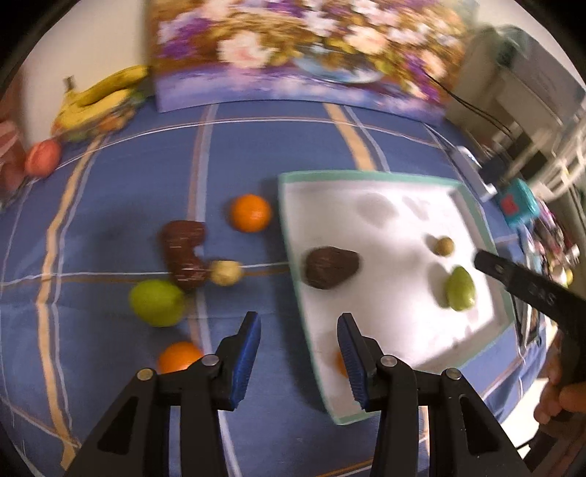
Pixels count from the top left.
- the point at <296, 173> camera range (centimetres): 21.4
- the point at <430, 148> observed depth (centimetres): 34.1
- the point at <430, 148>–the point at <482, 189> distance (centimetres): 13.1
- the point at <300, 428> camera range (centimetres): 15.3
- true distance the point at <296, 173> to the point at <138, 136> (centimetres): 26.7
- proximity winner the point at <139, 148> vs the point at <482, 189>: point at <139, 148>
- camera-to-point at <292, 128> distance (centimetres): 28.4
